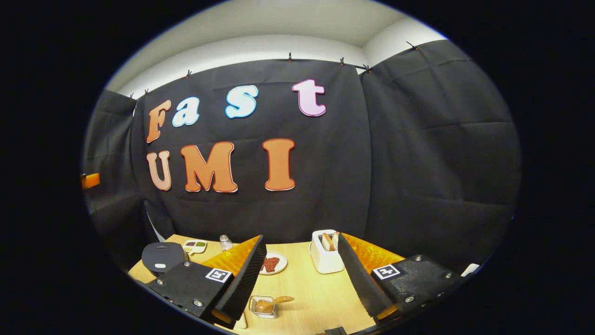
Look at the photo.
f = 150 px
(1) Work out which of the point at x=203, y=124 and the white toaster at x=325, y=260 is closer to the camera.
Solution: The white toaster at x=325, y=260.
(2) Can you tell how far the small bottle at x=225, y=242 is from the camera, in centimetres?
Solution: 54.8cm.
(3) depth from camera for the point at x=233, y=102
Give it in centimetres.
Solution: 71.9cm.
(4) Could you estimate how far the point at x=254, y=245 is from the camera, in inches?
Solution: 4.6in.
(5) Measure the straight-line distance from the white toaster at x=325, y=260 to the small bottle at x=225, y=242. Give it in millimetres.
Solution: 447mm.
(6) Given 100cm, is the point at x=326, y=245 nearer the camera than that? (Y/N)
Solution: Y.
